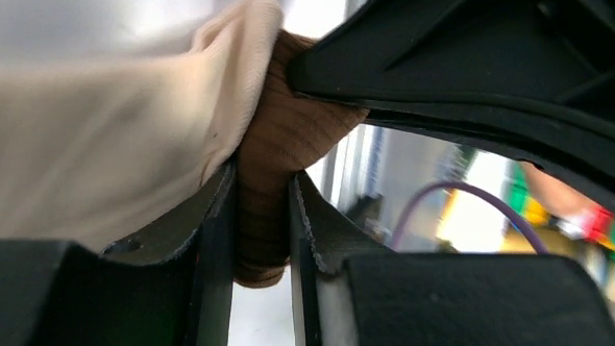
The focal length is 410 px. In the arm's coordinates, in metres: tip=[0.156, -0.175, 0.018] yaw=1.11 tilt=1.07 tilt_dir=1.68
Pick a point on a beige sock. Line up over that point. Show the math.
Beige sock: pixel (81, 153)
Spot straight below the gripper: (229, 159)
Error right in the picture ≈ -0.057 m
Error up in the picture ≈ 0.025 m
Picture right, in the arm's axes = (cos(yaw), sin(yaw)) = (cos(1.11), sin(1.11)) = (0.445, 0.896)
Picture up, in the arm's axes = (-sin(yaw), cos(yaw)) = (-0.896, 0.445)
Move = error right × picture right + error up × picture up = -0.057 × (0.445, 0.896) + 0.025 × (-0.896, 0.445) = (-0.048, -0.040) m
Target = tip + move = (0.156, -0.175) + (-0.048, -0.040) = (0.108, -0.215) m
Distance to move = √((-0.048)² + (-0.040)²) = 0.062 m
Lined up to begin with (within 0.02 m)? 0.062 ≥ 0.02, so no
